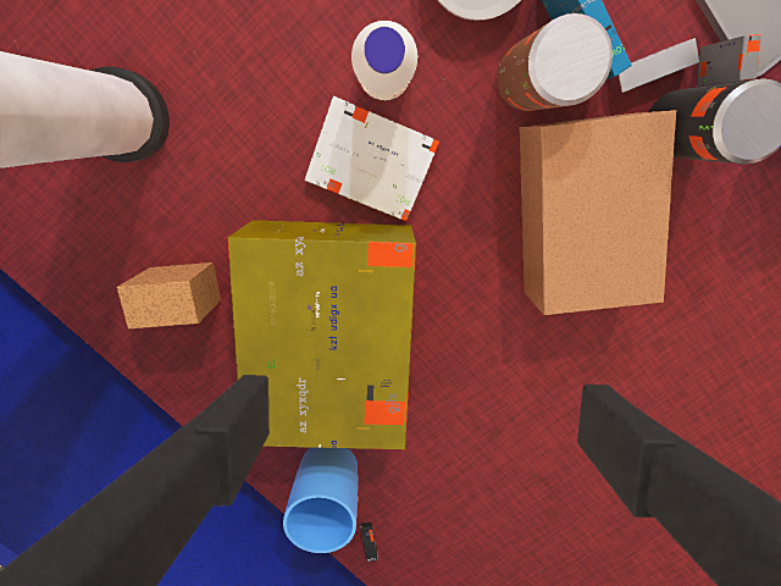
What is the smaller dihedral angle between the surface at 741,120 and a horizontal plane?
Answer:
Approximately 0 degrees.
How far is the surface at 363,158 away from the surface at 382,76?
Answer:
Approximately 12.8 cm.
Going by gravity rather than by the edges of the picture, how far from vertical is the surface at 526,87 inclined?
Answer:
Approximately 0 degrees.
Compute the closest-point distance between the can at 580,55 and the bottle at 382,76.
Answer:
Approximately 8.6 cm.
